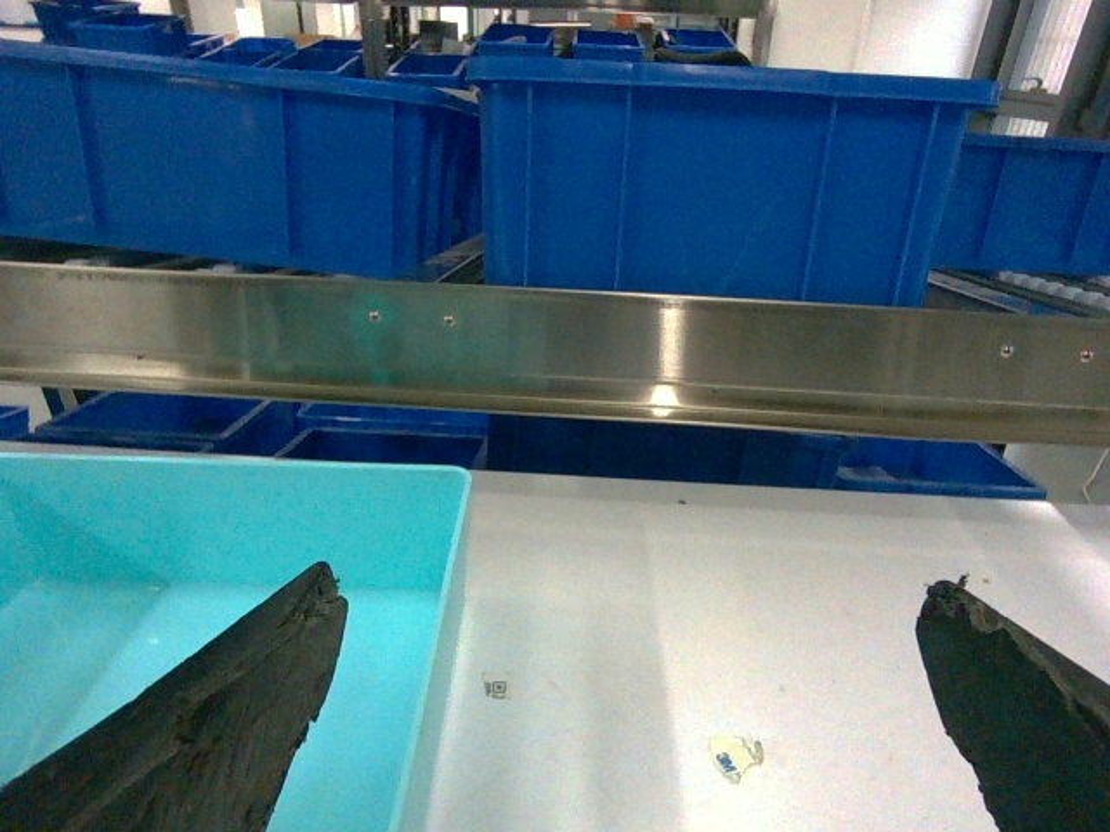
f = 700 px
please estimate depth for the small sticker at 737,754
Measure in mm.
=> 376 mm
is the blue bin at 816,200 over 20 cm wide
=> no
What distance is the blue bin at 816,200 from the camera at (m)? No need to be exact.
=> 0.48 m
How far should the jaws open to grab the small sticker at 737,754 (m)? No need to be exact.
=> 0.03 m
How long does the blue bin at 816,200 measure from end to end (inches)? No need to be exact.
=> 12 in
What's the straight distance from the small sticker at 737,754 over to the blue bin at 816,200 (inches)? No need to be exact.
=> 14 in
